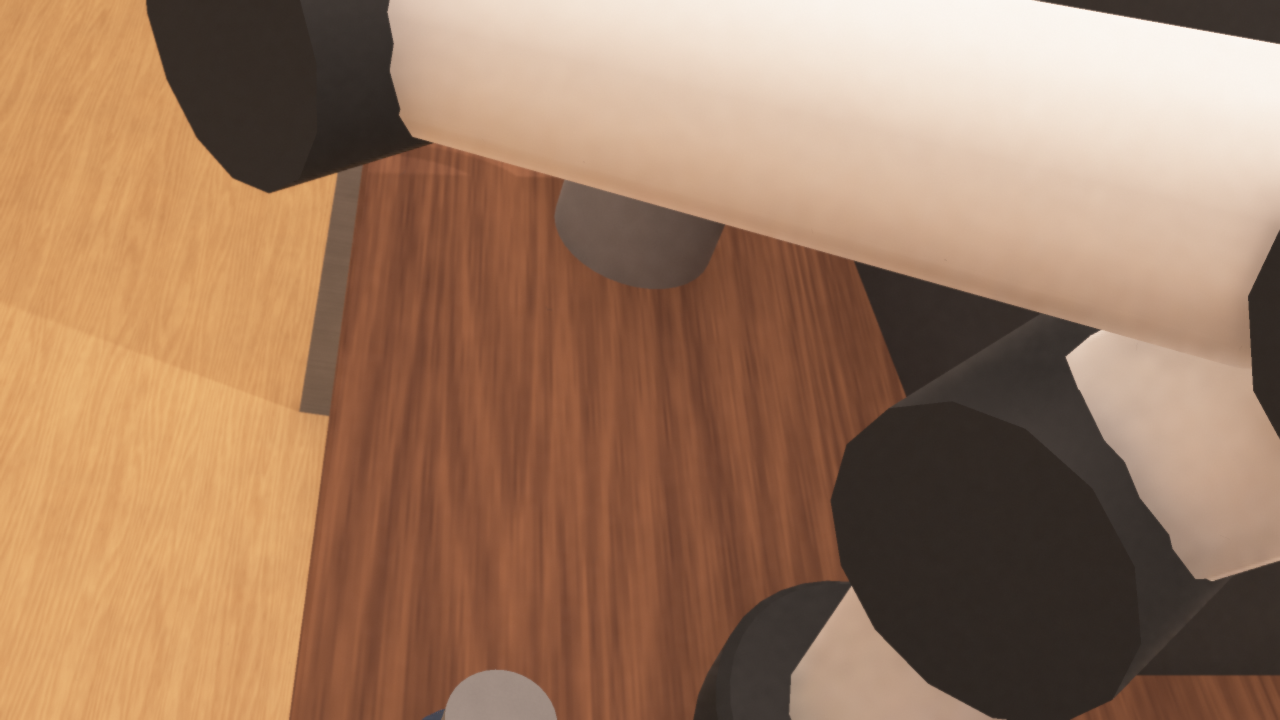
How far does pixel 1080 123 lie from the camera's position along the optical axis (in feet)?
0.983

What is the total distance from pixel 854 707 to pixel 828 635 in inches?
1.10

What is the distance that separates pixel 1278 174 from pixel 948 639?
16.1cm

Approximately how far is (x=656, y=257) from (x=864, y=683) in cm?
27.6

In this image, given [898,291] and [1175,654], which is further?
[898,291]

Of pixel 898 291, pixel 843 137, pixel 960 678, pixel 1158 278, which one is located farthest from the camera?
pixel 898 291

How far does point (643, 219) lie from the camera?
64.1cm

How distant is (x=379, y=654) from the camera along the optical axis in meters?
0.493

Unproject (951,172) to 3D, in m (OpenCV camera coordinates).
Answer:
(0.072, -0.043, 0.314)

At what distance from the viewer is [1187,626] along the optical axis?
562mm

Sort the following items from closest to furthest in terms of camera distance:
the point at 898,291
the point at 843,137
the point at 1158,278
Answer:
the point at 1158,278
the point at 843,137
the point at 898,291

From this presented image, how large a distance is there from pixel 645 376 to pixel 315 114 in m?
0.277

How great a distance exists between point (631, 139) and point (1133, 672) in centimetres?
18.9

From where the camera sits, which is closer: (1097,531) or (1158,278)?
(1158,278)

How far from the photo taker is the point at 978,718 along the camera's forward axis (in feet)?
1.381

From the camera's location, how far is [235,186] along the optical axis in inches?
65.07

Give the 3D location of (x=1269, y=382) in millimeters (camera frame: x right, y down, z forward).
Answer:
(134, 5, 289)

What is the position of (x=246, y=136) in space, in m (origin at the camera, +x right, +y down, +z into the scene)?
(-0.120, -0.068, 0.414)

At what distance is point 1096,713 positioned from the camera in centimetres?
56.8

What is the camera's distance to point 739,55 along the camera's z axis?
337 mm

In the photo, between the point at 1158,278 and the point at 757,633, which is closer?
the point at 1158,278

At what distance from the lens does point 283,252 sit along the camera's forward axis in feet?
5.245

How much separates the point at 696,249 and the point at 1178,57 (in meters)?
0.377
